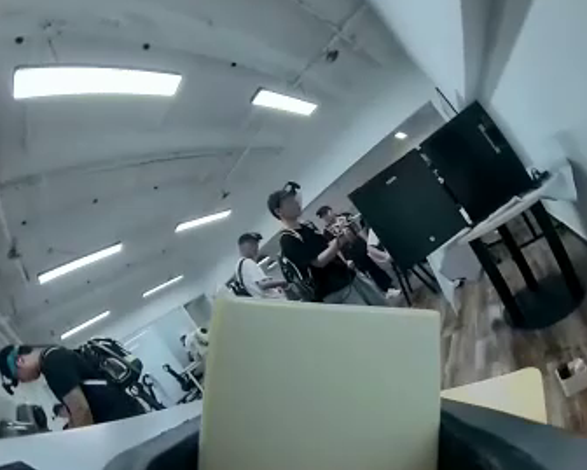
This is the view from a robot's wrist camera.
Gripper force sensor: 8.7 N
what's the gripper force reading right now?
8.7 N

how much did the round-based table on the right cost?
Can't tell the table's price from a photo.

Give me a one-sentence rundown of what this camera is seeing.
A tilted wide-angle view of a bright room where several people, some wearing head-mounted gear and backpacks, stand around near dark screen-like panels, with a pale yellow block-like object close to the camera.

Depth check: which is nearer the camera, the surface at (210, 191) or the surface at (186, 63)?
The surface at (186, 63).

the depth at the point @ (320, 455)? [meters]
0.06 m.

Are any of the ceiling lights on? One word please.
Yes

